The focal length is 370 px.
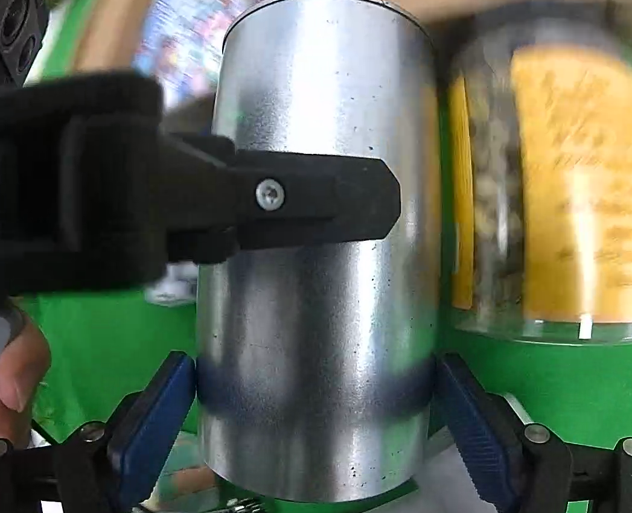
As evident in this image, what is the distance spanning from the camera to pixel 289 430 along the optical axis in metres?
0.087

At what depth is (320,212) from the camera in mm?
73

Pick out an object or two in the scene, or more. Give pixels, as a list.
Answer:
- yellow-labelled glass jar (555,199)

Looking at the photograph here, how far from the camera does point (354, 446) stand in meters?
0.088

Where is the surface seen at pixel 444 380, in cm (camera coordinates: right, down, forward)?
(3.8, 3.7, 10.1)

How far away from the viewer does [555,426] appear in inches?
5.65

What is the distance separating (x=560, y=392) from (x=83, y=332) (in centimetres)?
45.4

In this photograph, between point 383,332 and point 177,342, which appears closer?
point 383,332

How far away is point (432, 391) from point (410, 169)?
0.223ft

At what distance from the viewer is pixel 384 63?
0.091 meters

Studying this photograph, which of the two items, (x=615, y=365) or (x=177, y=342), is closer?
(x=615, y=365)

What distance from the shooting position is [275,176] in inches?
2.69

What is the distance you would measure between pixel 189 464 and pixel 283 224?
24.5cm

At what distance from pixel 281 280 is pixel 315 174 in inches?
1.08

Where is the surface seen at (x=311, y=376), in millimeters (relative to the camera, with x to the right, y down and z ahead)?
(-1, 29, 87)

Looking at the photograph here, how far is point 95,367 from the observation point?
0.353 m

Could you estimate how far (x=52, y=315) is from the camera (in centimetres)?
42.9

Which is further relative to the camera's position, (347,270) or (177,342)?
(177,342)
